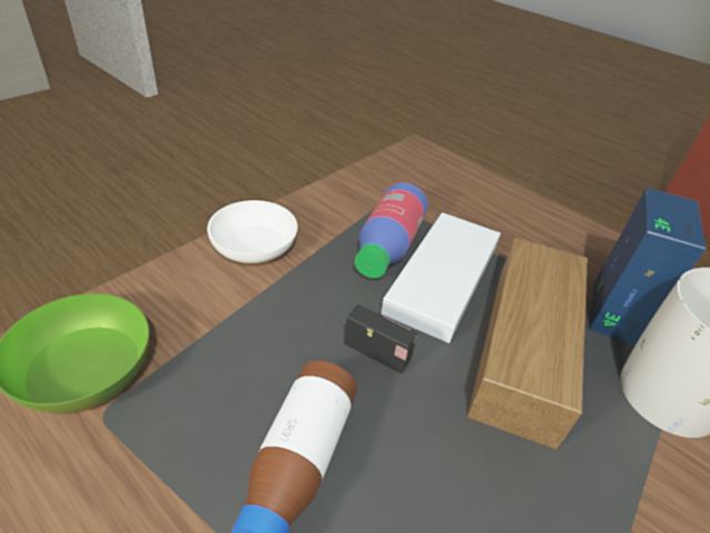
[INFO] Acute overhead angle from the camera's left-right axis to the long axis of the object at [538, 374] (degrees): 69
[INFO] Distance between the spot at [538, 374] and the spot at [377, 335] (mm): 120
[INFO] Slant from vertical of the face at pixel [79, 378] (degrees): 90
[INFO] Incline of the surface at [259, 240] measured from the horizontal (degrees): 0
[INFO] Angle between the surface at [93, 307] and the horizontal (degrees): 70
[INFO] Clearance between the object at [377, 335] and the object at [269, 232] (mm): 104
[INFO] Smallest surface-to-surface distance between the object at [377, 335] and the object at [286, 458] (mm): 47
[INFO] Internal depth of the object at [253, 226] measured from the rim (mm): 21
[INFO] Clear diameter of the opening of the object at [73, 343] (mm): 100
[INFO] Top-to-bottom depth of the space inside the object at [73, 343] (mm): 26
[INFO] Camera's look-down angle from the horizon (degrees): 42
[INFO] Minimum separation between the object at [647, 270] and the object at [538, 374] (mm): 21
